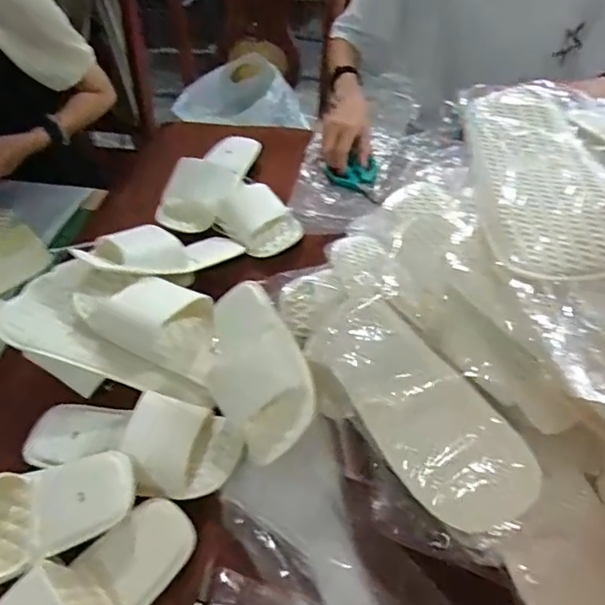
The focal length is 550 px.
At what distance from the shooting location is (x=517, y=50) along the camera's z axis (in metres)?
0.977

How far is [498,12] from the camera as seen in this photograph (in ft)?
3.130

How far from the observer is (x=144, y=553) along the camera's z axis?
0.533 metres

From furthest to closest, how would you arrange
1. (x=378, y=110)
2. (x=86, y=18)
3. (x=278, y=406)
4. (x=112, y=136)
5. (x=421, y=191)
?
(x=112, y=136) > (x=86, y=18) > (x=378, y=110) > (x=421, y=191) > (x=278, y=406)

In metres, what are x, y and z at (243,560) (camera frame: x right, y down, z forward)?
(-0.056, 0.246, 0.527)

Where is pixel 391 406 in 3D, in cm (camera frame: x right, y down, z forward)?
(7.9, 9.2, 49.1)

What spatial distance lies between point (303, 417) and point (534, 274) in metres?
0.254

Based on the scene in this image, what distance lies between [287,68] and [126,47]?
1.426 ft

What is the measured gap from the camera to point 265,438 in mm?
568

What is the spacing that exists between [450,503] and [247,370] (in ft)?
0.858

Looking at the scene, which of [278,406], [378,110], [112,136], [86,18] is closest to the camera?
[278,406]

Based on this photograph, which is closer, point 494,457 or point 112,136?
point 494,457

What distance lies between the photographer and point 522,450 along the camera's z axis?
1.455 feet

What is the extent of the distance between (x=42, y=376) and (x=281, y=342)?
29.4 cm

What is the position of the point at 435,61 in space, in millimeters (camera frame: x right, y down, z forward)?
(249, -450, 1024)

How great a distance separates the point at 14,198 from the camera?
1063 millimetres

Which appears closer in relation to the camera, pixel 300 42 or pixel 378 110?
pixel 378 110

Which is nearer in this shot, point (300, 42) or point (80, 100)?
point (80, 100)

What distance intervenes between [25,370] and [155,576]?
290 millimetres

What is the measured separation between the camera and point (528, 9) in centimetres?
93.9

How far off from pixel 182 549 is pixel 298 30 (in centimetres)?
124.8

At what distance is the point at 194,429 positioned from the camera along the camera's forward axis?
0.583 m

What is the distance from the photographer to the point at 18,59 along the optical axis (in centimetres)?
102.5
